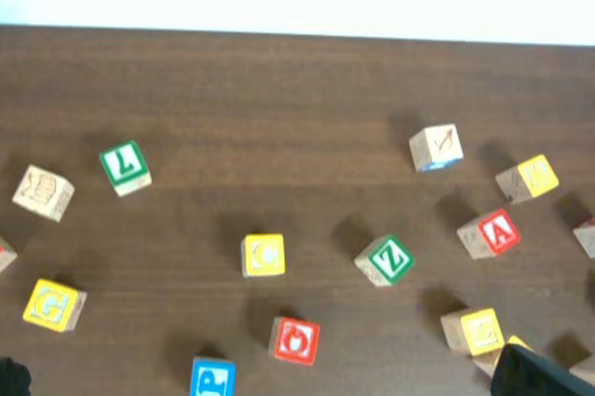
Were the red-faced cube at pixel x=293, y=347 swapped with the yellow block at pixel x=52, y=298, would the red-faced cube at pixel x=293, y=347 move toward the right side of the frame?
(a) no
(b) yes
a
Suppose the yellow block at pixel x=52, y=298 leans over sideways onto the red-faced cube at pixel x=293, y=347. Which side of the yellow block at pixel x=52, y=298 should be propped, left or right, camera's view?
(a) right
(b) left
a
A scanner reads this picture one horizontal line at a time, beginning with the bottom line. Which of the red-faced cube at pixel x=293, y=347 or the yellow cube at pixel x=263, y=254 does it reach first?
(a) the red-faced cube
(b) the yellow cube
a
